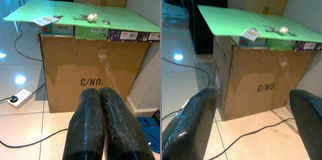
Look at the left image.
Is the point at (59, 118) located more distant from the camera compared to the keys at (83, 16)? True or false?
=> true
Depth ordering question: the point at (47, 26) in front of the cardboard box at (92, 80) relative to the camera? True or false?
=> true
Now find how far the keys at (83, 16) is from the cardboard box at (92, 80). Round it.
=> The distance is about 32 cm.
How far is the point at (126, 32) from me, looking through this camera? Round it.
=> The point at (126, 32) sits about 52 cm away.
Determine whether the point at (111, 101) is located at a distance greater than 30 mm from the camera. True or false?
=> true
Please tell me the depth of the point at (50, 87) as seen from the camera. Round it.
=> 73 cm, roughly.
